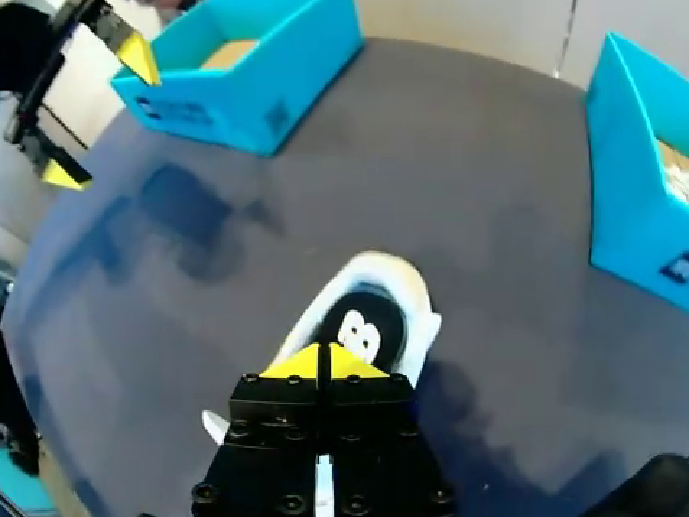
Find the distance between the point at 136,299 and the camera. Reply in plain English.
Answer: Approximately 331 millimetres.
what depth is the point at 426,93 at
Reply in plain English.
Answer: Roughly 376 millimetres.
For this image, is the point at 436,187 less than 200 millimetres away from the camera? Reply YES or NO.
Answer: NO
I need to know which of the point at 182,143 and the point at 552,379 is farther from the camera. Reply in plain English.
Answer: Looks like the point at 182,143.
